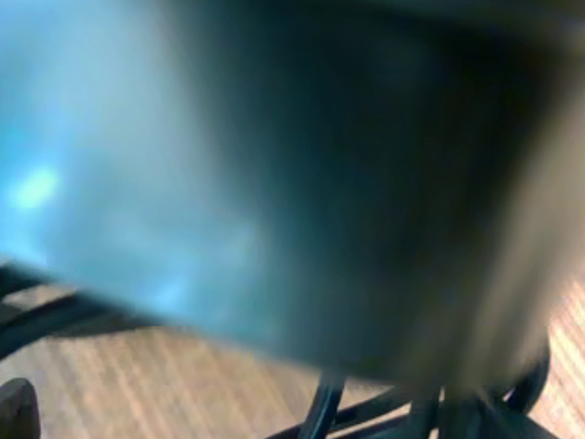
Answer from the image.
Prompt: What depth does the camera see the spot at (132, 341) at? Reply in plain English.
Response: Estimated at 18.4 centimetres.

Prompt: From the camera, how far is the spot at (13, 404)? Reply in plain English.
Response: Looks like 8.0 centimetres.

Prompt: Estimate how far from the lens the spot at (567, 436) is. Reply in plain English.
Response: 19.0 centimetres, roughly.

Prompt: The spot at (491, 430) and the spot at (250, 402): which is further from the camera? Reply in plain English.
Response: the spot at (250, 402)

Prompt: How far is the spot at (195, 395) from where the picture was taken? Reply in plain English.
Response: Roughly 18.3 centimetres from the viewpoint.

